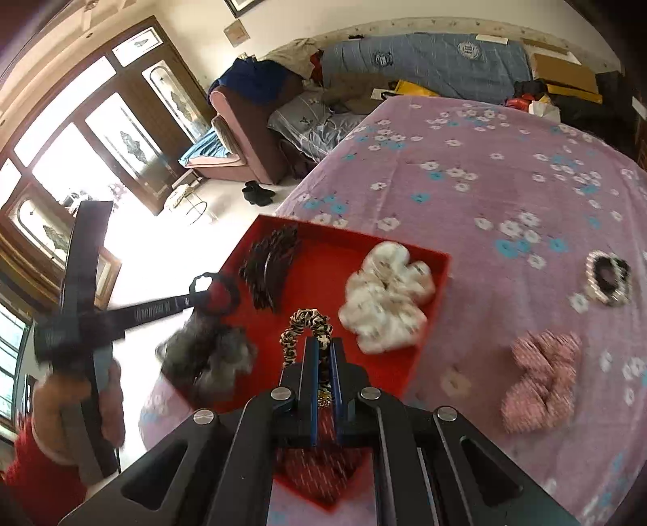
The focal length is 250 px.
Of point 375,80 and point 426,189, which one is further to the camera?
point 375,80

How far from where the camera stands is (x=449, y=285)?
0.217 m

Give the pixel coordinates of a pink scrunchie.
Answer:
(541, 381)

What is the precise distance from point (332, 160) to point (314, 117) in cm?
124.6

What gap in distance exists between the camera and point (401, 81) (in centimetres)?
105.3

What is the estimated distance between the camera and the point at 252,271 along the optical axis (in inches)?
10.03

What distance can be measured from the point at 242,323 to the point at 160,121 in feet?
11.396

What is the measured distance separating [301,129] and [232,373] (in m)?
1.504

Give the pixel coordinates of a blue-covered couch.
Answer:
[425, 61]

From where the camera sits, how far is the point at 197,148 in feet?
7.378

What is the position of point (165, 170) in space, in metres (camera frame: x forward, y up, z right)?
(2.624, 1.445, -2.060)

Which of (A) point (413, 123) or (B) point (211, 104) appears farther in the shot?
(B) point (211, 104)

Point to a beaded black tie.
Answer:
(609, 281)

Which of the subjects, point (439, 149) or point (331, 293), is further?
point (439, 149)

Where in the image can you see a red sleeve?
(36, 477)

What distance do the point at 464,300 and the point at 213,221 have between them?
2.138 m

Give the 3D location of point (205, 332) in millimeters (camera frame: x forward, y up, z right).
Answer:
(227, -54, -114)

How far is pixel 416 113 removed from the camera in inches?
16.05

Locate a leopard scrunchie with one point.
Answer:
[300, 327]

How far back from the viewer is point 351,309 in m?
0.208

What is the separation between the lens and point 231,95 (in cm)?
117.2

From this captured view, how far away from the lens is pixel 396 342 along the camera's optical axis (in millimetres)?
183

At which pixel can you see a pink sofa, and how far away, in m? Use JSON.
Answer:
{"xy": [243, 133], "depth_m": 1.409}
